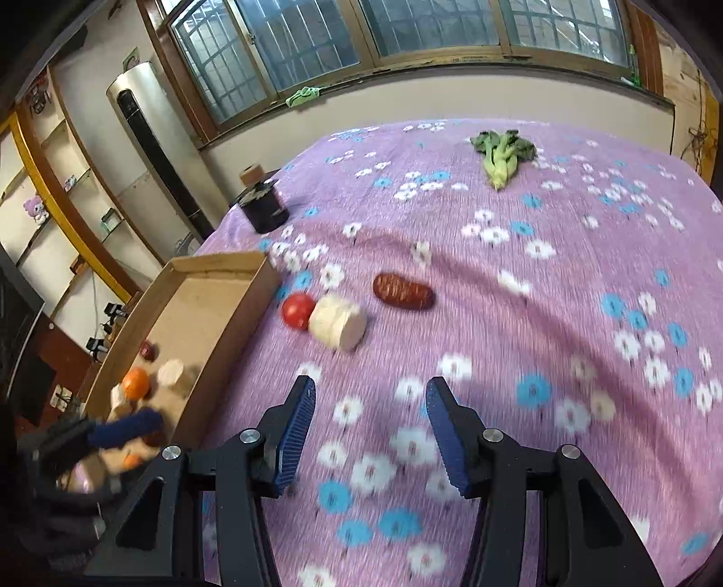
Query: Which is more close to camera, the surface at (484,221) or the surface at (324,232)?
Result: Pretty sure it's the surface at (484,221).
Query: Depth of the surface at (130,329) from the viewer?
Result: It's 0.27 m away.
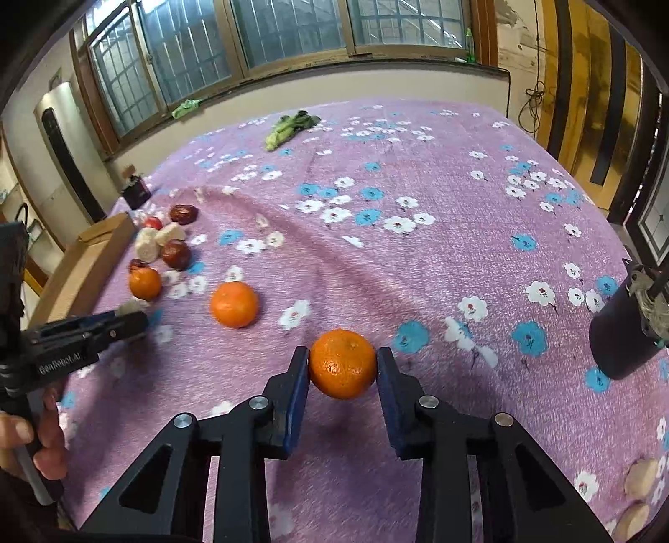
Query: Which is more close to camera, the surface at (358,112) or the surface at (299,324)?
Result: Pretty sure it's the surface at (299,324).
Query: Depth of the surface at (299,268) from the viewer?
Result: It's 0.20 m away.
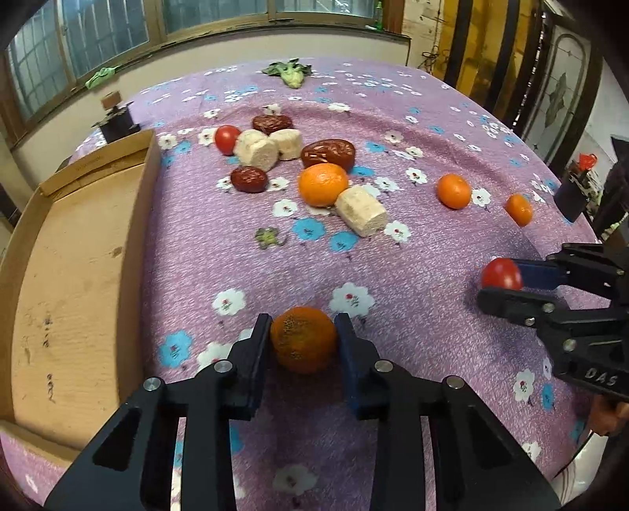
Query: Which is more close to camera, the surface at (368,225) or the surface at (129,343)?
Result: Pretty sure it's the surface at (129,343).
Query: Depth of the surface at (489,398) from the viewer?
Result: It's 0.10 m away.
